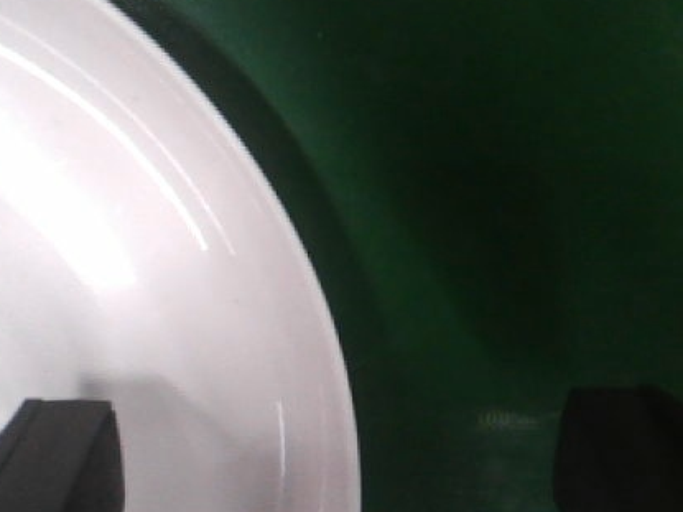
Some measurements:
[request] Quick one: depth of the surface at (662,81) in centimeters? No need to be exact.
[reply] 14 centimeters
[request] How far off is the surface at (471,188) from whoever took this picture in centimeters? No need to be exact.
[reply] 14 centimeters
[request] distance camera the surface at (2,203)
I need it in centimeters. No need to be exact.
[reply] 13 centimeters
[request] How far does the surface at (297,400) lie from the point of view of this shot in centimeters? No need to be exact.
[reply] 14 centimeters
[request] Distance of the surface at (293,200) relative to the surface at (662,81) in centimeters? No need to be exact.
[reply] 7 centimeters
